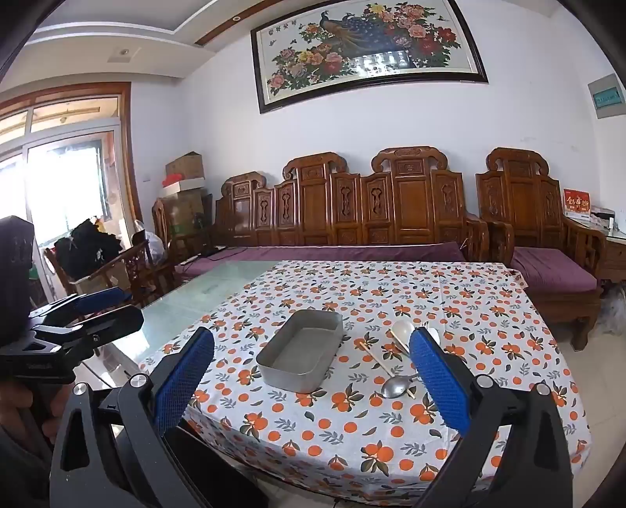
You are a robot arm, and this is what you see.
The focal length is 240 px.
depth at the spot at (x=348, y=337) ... 54.1cm
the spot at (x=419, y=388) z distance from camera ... 35.6cm
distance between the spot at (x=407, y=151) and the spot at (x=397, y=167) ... 13.7cm
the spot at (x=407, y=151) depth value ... 139.1cm
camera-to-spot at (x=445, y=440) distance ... 24.1cm
